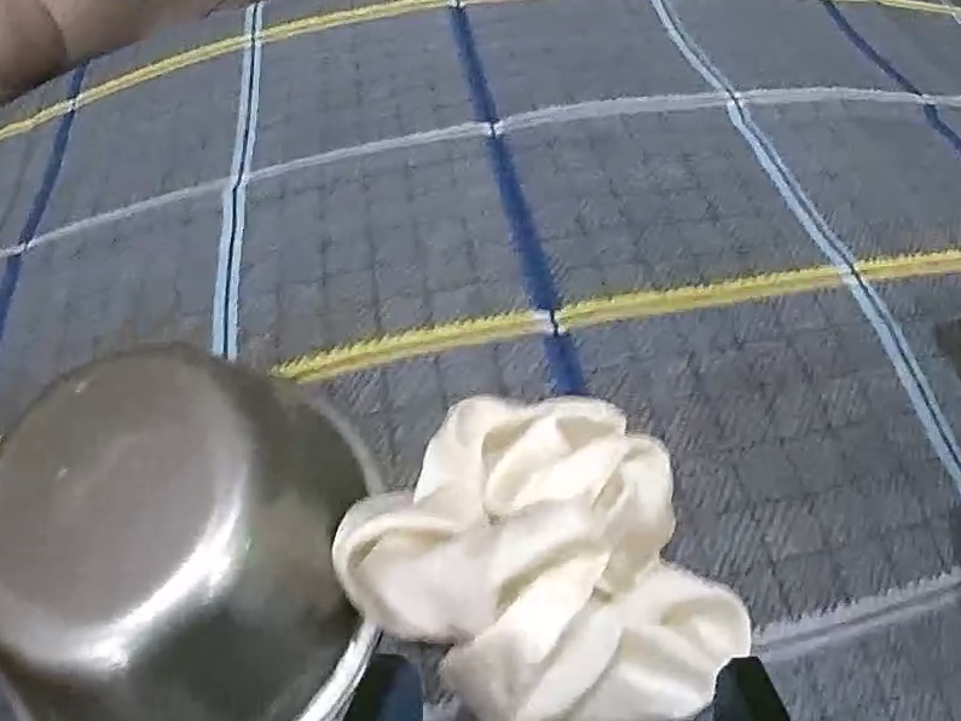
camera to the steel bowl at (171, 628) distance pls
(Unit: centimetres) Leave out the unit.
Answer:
13.4
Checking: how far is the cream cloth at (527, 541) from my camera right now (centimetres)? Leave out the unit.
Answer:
14.3
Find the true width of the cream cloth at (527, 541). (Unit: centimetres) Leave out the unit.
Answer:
8.5
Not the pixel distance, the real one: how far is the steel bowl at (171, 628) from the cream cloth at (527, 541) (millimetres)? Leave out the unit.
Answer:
76
